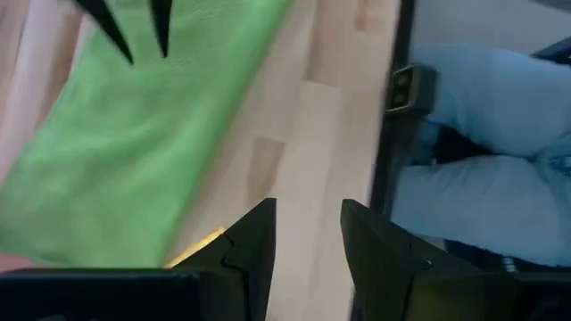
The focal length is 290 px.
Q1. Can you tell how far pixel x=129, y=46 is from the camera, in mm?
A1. 276 mm

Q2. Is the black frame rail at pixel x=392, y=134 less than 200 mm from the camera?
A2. No

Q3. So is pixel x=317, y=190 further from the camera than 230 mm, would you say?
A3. Yes

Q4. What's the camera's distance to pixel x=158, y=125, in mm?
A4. 283 mm

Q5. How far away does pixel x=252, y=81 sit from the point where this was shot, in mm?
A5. 303 mm

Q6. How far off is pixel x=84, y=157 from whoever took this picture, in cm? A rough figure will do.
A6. 27 cm

